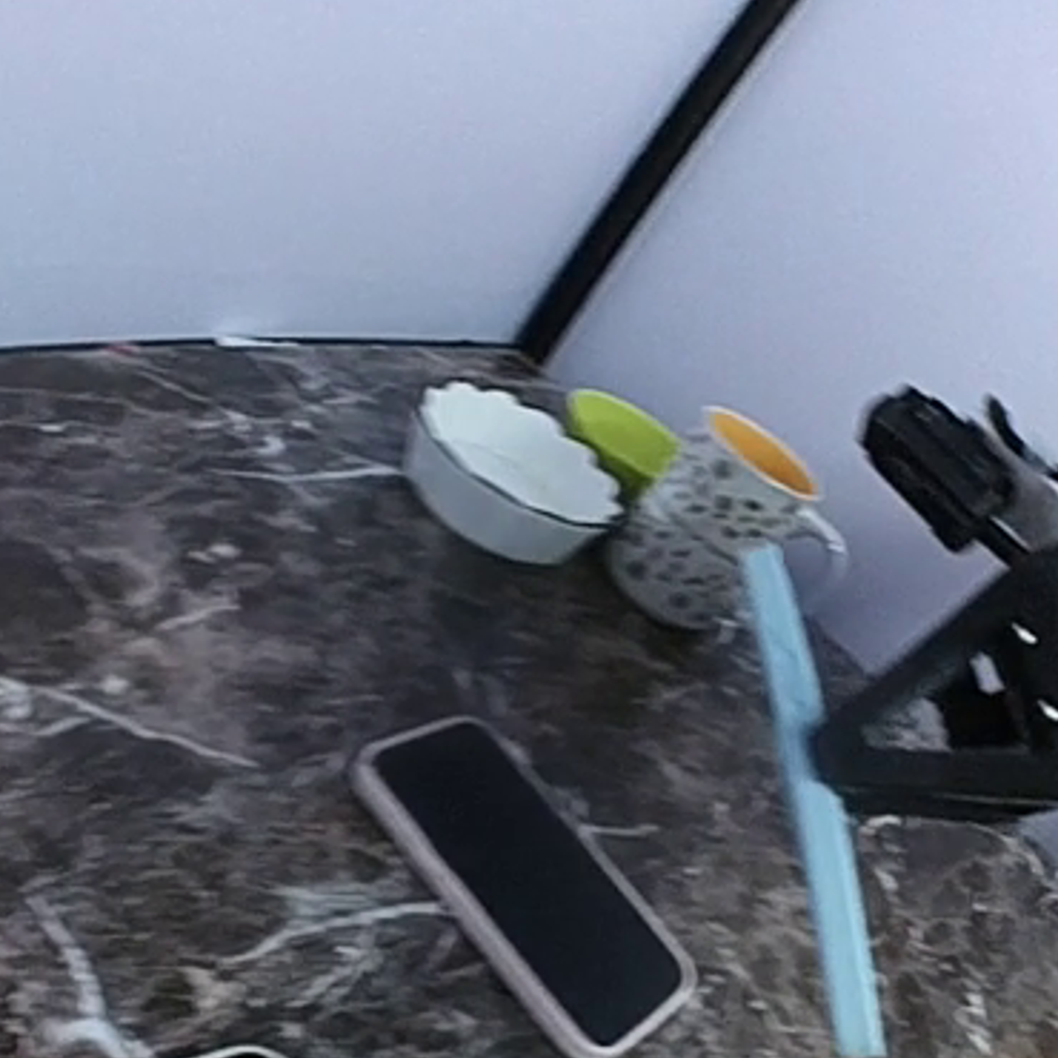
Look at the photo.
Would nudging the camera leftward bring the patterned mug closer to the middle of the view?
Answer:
No
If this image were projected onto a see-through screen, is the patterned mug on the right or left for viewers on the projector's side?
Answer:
Right
